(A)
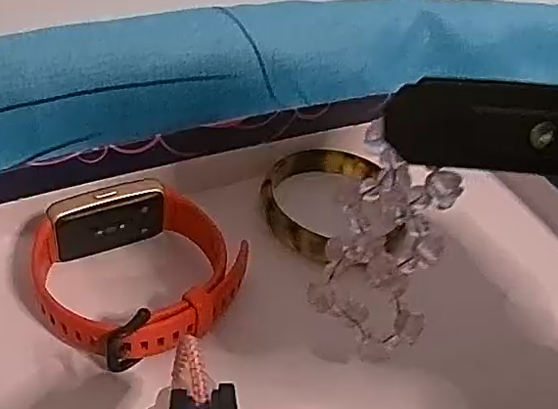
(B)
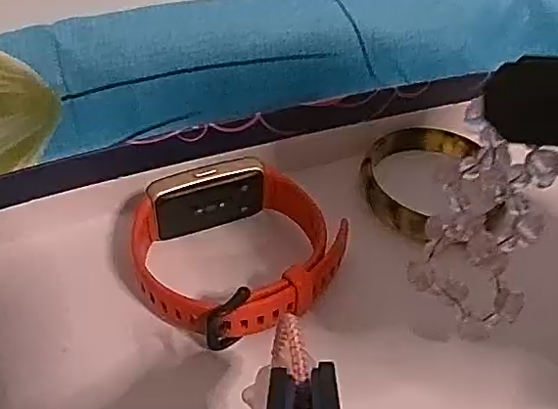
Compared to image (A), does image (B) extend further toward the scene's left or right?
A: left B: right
A
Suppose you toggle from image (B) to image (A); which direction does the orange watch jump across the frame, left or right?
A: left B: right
A
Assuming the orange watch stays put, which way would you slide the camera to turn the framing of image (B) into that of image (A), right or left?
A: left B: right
B
